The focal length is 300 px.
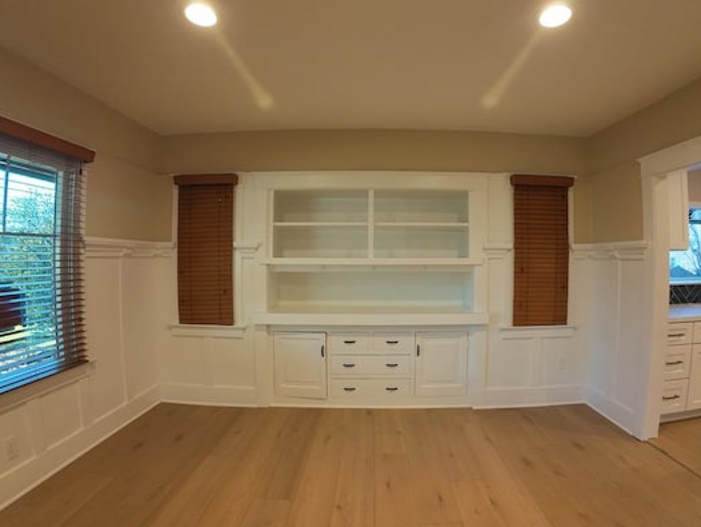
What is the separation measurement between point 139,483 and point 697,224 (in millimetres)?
5520

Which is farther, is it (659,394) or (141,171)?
(141,171)

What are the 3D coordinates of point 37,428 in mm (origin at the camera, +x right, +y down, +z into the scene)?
(-1807, 964, 1952)

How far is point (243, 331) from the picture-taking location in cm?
279

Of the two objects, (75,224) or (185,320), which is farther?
(185,320)

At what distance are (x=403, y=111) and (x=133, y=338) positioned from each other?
2.81 m

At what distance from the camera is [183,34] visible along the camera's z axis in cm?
153

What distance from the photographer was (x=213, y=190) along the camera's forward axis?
2764 mm

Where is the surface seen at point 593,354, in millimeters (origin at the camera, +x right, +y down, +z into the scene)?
(2193, 808, 2510)

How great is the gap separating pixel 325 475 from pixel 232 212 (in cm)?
214

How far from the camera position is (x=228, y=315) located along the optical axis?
2781 mm

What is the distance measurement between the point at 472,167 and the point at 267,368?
8.40ft

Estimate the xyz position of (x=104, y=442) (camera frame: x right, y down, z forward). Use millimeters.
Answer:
(-1706, 1255, 2309)

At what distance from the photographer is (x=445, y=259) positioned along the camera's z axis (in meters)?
2.62

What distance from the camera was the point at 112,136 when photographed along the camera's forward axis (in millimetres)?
2377

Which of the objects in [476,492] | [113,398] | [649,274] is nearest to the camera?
[476,492]

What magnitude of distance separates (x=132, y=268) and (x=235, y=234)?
32.2 inches

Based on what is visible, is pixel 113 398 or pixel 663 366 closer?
pixel 663 366

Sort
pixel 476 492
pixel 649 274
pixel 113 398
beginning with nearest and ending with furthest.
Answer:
pixel 476 492 → pixel 649 274 → pixel 113 398

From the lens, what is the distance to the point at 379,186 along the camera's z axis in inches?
104

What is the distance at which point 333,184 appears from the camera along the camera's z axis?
8.75ft

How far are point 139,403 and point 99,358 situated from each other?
0.57m

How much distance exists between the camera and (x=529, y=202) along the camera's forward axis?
2527 millimetres
